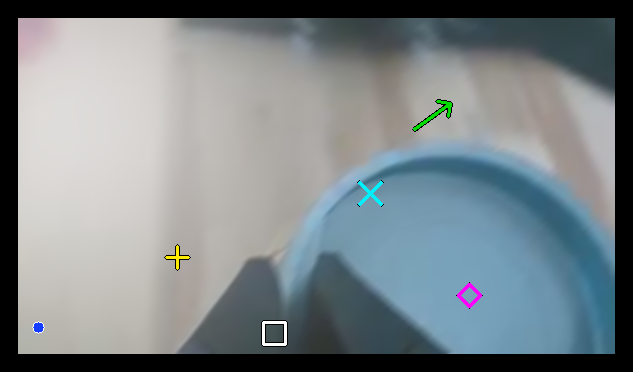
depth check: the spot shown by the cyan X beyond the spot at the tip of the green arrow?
nope

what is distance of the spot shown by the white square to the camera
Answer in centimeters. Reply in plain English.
About 7.6 centimeters from the camera.

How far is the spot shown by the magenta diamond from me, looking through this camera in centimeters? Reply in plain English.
The camera is 12.3 centimeters from the spot shown by the magenta diamond.

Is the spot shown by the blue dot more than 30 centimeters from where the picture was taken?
nope

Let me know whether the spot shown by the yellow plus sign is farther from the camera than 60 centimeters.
nope

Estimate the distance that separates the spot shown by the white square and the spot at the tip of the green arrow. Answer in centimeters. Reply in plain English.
About 47.6 centimeters, straight-line.

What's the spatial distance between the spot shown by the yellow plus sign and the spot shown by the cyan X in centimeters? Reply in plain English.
Around 29.5 centimeters.

